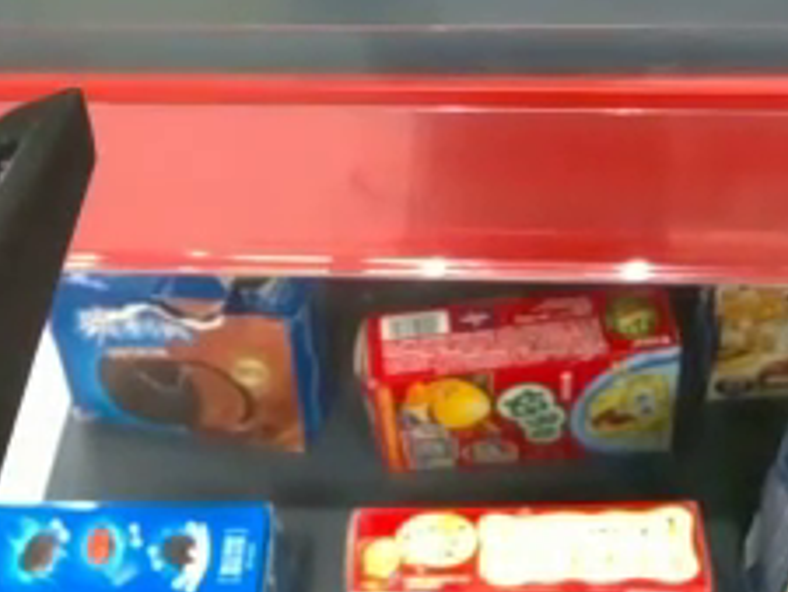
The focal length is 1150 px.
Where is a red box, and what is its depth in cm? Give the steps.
Location: (509, 380)
Opposite edges: (364, 394), (678, 365)
Span in the image = √((678 - 364)² + (394 - 365)²) = 315 px
Real span ≈ 13.9 cm
Distance = focal length × real span / span in the image = 1150 × 13.9 / 315 = 50.7 cm
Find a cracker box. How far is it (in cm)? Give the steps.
Location: (565, 583)
Opposite edges: (348, 590), (709, 584)
Span in the image = √((709 - 348)² + (590 - 584)²) = 361 px
Real span ≈ 13.8 cm
Distance = focal length × real span / span in the image = 1150 × 13.8 / 361 = 44.0 cm
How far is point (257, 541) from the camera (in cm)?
44.4
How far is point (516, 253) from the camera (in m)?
0.211
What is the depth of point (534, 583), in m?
0.439
